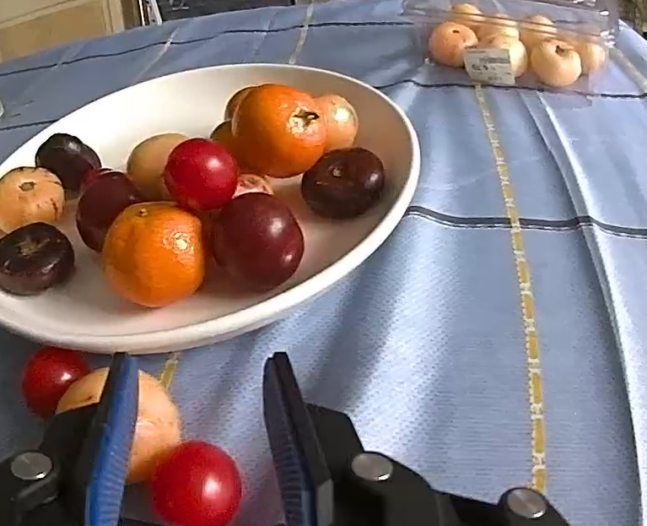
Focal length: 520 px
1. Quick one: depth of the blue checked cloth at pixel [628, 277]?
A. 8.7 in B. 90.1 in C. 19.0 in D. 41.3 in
A
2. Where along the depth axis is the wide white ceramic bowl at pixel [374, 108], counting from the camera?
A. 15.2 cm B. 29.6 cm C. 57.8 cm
B
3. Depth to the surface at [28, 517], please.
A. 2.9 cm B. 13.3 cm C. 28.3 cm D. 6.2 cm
D
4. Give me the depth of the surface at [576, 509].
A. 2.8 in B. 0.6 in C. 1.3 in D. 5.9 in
D
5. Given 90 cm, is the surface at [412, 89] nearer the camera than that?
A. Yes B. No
A
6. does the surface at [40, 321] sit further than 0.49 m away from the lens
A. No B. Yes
A
